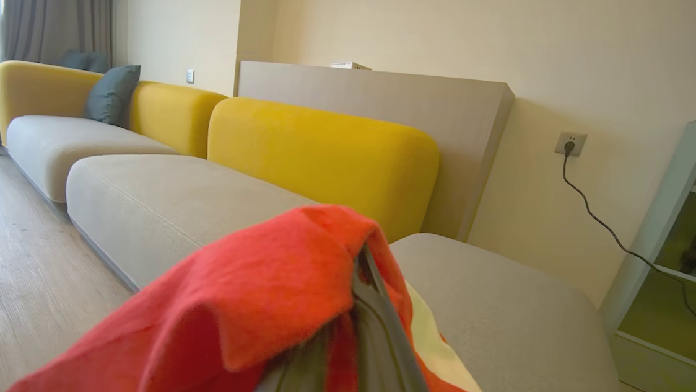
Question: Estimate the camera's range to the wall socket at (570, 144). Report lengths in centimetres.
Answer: About 107.0 centimetres from the camera.

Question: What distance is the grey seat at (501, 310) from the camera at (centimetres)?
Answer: Depth: 54.7 centimetres.

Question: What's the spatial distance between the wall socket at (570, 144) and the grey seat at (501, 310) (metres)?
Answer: It comes to 0.822 metres.

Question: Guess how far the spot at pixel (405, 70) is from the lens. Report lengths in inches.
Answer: Somewhere near 55.4 inches.

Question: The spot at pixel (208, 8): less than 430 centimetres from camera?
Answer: yes

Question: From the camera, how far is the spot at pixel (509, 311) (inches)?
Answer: 21.6 inches or so.

